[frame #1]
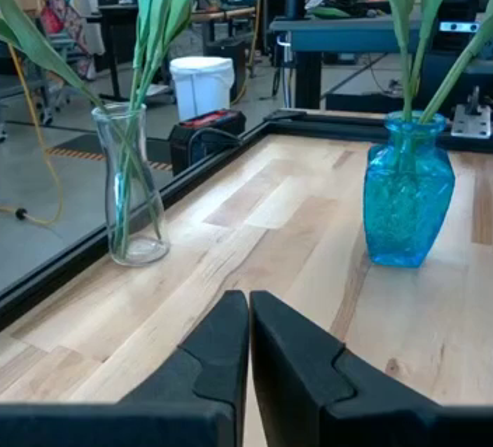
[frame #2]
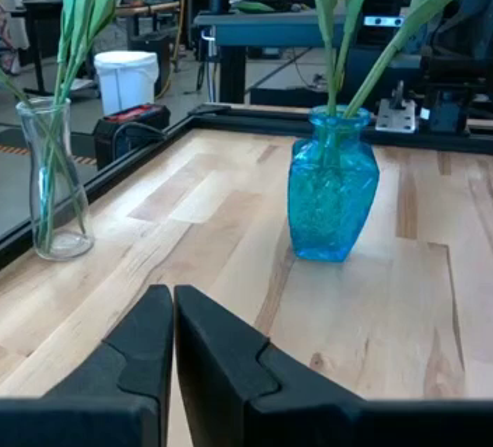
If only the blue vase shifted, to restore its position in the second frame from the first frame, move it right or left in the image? Left.
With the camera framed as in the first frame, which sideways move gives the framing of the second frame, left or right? Right.
